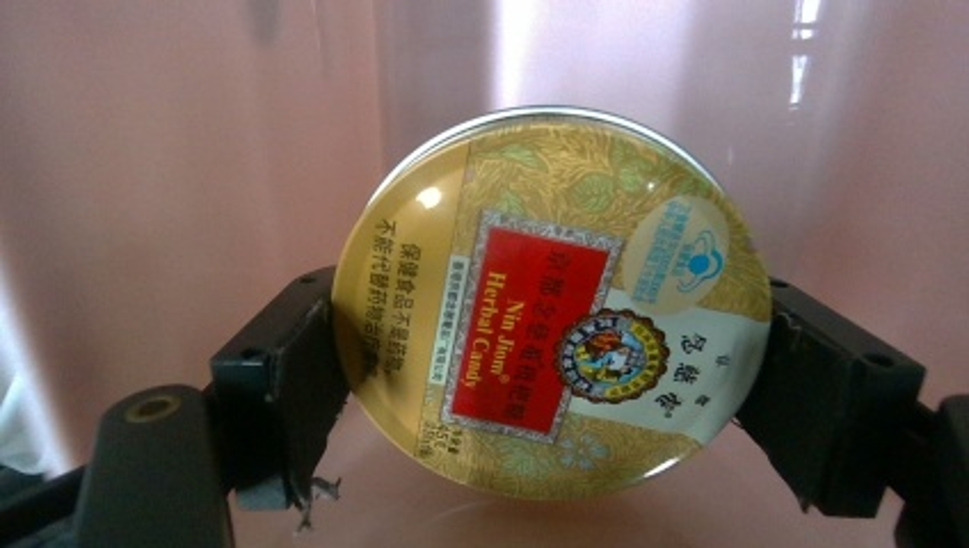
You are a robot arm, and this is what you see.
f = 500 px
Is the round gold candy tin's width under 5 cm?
nope

